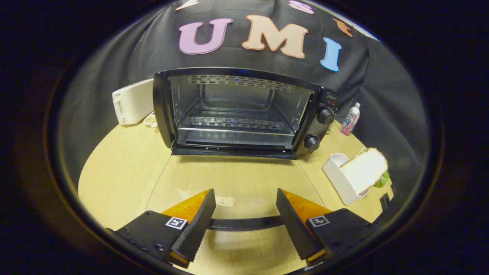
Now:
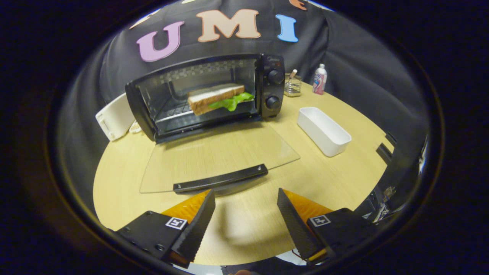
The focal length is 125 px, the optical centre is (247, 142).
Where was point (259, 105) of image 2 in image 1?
[297, 142]
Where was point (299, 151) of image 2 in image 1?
[323, 197]
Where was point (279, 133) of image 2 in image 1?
[308, 175]
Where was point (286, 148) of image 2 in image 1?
[310, 193]
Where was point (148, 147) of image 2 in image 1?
[160, 149]
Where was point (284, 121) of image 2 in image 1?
[313, 162]
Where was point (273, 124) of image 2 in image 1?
[303, 163]
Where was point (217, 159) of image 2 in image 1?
[239, 191]
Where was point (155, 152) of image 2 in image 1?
[166, 160]
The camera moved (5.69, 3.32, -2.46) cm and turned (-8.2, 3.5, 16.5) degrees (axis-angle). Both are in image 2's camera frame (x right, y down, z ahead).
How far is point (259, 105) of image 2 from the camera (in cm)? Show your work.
In image 1: (297, 142)
Lens distortion: too large to triangulate
Depth ≈ 29.4 cm
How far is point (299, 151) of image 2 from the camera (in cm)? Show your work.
In image 1: (323, 197)
Lens distortion: too large to triangulate
Depth ≈ 25.3 cm
